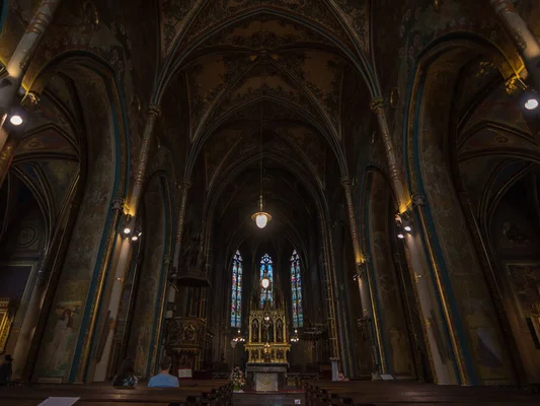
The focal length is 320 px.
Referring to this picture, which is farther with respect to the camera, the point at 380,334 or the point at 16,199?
the point at 16,199

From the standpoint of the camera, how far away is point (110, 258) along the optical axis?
25.5 ft

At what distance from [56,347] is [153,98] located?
7.32 meters

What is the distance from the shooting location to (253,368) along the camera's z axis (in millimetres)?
15539

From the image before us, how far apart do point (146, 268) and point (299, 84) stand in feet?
32.7

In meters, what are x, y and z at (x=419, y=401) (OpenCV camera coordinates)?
(1.18, 1.56, 2.52)

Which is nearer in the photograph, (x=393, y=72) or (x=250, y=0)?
(x=393, y=72)

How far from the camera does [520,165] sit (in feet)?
47.3

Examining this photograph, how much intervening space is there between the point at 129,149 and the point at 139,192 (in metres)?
1.20

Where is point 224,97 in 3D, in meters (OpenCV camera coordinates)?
(-2.09, -4.81, 14.86)

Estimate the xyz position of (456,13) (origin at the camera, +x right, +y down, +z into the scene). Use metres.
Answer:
(3.74, -3.79, 6.42)

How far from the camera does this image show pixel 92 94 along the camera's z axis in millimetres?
8425

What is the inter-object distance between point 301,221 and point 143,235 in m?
14.8

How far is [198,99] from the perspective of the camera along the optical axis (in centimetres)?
1471

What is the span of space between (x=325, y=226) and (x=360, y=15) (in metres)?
10.1

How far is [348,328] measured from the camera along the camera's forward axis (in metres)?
14.1

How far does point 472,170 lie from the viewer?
14.1 meters

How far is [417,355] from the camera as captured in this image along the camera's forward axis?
10518 millimetres

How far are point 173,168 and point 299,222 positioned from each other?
14639 millimetres

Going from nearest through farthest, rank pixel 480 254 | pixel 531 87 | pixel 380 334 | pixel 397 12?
1. pixel 531 87
2. pixel 480 254
3. pixel 397 12
4. pixel 380 334

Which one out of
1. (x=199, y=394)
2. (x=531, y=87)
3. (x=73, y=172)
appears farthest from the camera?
(x=73, y=172)

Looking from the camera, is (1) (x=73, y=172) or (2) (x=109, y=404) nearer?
(2) (x=109, y=404)

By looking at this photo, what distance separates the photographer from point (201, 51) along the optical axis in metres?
12.2
